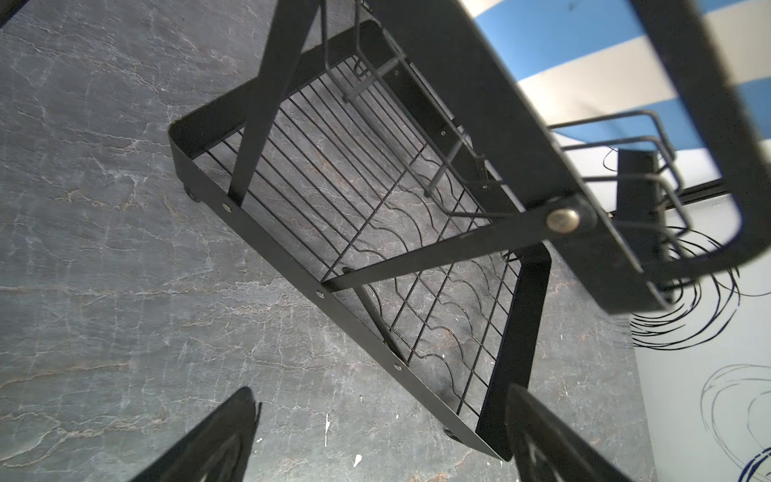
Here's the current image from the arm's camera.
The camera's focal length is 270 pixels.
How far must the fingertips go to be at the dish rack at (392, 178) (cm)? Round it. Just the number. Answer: 30
